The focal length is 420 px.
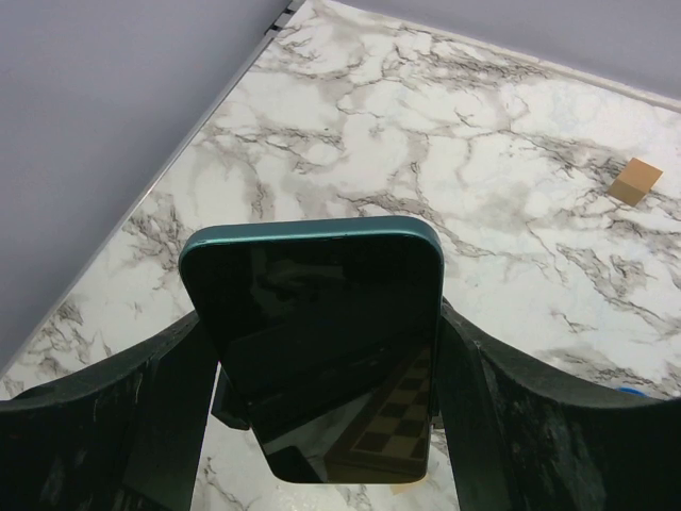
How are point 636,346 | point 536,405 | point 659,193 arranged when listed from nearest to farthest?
point 536,405
point 636,346
point 659,193

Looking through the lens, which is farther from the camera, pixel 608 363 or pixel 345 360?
pixel 608 363

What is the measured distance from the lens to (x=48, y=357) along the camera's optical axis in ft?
1.424

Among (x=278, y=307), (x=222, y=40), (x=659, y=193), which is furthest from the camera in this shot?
(x=222, y=40)

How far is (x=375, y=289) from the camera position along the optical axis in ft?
0.372

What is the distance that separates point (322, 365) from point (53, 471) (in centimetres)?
8.0

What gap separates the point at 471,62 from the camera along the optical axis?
437 mm

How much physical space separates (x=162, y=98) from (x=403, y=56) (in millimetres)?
281

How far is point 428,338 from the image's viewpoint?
0.125m

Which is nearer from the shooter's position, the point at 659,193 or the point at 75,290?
the point at 659,193

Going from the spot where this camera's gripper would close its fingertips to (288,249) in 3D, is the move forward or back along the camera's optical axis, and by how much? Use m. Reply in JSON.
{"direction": "back", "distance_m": 0.043}

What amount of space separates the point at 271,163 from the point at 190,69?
168mm

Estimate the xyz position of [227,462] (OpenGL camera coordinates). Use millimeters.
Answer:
(-100, -176, -356)

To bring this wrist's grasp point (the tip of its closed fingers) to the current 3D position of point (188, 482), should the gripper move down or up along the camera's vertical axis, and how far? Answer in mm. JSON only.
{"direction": "down", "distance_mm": 43}

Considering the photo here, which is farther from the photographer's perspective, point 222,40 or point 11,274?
point 222,40

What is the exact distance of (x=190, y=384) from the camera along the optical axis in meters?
0.117

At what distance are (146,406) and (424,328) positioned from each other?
75 millimetres

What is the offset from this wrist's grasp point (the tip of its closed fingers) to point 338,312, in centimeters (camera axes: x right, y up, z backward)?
(0.5, 0.4, 3.0)

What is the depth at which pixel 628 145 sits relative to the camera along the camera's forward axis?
1.212ft

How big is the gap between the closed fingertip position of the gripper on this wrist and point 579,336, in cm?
26.5

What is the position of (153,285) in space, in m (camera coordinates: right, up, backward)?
(-0.198, -0.029, -0.434)

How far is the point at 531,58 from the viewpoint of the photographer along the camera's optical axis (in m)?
0.423

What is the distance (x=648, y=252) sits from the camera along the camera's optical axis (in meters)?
0.336

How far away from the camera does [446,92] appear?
0.432 m

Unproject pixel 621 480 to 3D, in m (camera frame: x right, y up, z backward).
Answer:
(0.033, -0.026, -0.048)

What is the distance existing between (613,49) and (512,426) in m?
0.431

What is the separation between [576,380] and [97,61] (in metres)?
0.490
